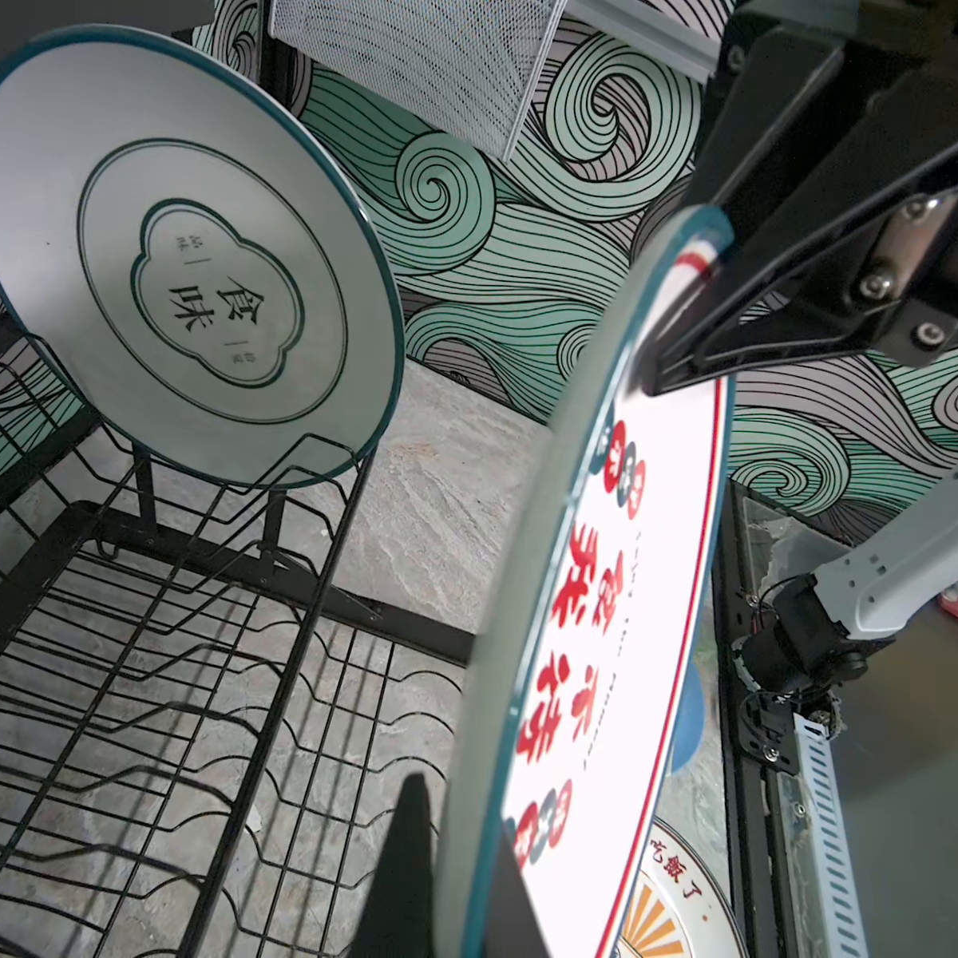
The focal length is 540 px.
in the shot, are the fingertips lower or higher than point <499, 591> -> The fingertips are lower in the shot.
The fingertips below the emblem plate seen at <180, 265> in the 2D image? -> Yes.
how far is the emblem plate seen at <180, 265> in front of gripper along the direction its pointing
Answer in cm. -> The along-axis distance from the fingertips to the emblem plate seen at <180, 265> works out to 20.5 centimeters.
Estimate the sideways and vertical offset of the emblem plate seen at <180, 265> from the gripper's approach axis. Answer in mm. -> The sideways and vertical offset from the gripper's axis to the emblem plate seen at <180, 265> is 121 millimeters to the left and 62 millimeters up.
